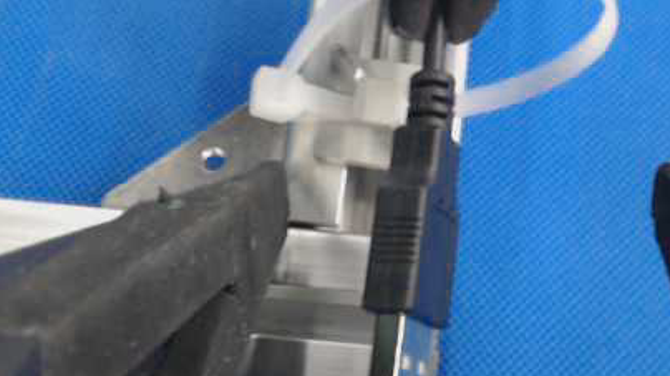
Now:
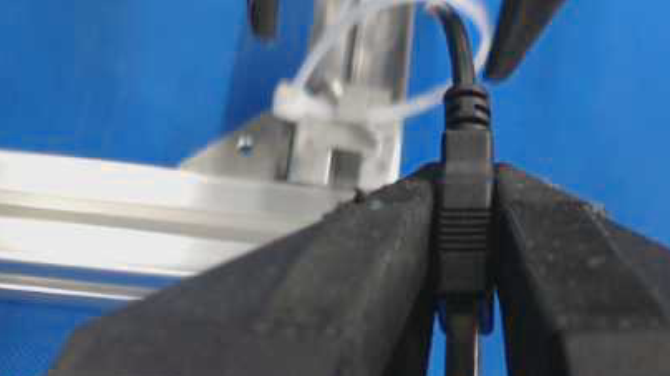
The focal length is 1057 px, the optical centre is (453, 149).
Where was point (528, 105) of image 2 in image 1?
[648, 70]
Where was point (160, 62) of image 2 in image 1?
[102, 16]
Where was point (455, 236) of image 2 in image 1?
moved
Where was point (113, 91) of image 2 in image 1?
[32, 64]
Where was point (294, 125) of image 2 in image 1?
[287, 127]
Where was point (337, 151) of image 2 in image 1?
[356, 167]
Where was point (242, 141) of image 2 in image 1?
[209, 151]
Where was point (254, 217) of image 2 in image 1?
hidden
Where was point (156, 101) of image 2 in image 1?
[95, 77]
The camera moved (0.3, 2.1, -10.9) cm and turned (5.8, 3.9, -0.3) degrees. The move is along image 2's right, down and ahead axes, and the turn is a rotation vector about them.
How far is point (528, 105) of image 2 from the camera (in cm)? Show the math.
Match in image 1: (648, 70)
Lens distortion: small
With the camera's turn undone = (648, 70) rotated by (-5.8, -3.9, 0.3) degrees = (574, 178)
Shift in y = 178 - 105 = 73 px
Pixels from centre = 178 - 149 = 29 px
Depth = (focal length * move down - pixels from centre * move ahead) / shift = (1057 * 2.1 - 29 * (-10.9)) / 73 = (2219.7 - (-316.1)) / 73 = 2535.8 / 73 = 34.7 cm
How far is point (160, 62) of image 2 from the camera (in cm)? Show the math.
Match in image 1: (102, 16)
Lens distortion: small
With the camera's turn undone = (102, 16) rotated by (-5.8, -3.9, 0.3) degrees = (24, 120)
Shift in x = 24 - 160 = -136 px
Pixels from centre = 24 - 453 = -429 px
Depth = (focal length * move right - pixels from centre * move ahead) / shift = (1057 * 0.3 - (-429) * (-10.9)) / (-136) = (317.1 - 4676.1) / (-136) = -4359 / (-136) = 32.1 cm
